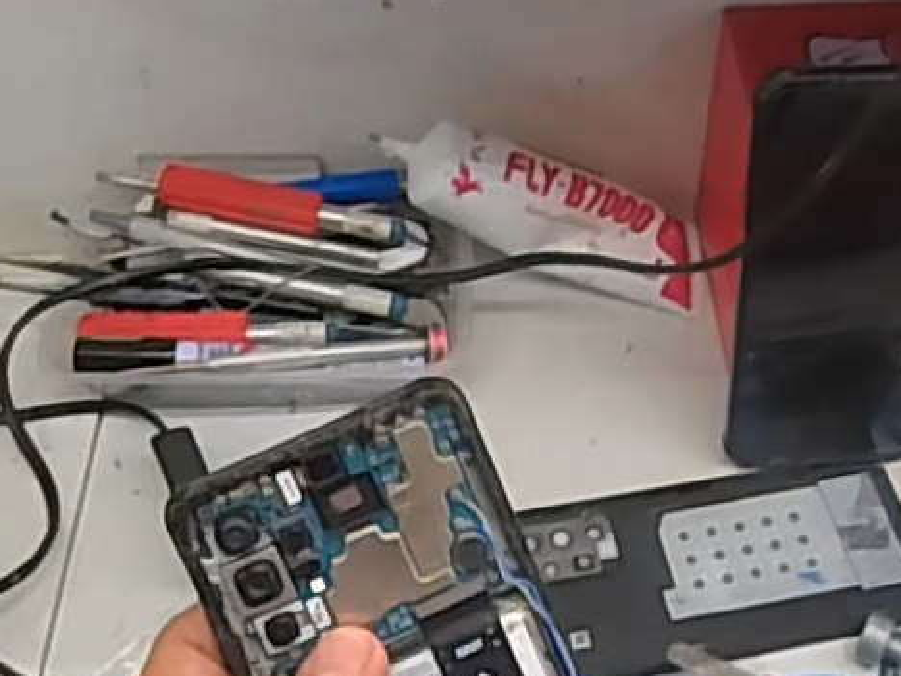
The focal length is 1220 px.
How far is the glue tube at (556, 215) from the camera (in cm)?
52.5
